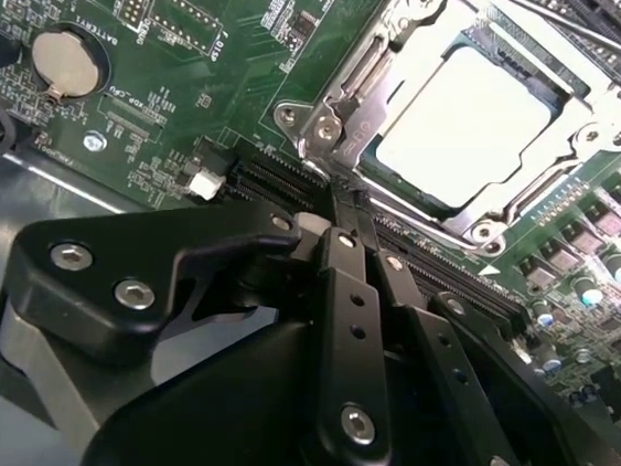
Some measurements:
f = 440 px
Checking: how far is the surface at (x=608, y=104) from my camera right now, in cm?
Maybe 13.3 cm.
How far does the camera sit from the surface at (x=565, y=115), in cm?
13.2 cm, roughly.
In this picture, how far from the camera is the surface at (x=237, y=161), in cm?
14.1 cm.
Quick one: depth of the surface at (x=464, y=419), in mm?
72 mm.
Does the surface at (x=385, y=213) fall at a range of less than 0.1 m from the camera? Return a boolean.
False
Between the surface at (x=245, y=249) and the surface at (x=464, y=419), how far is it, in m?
About 0.056 m apart.
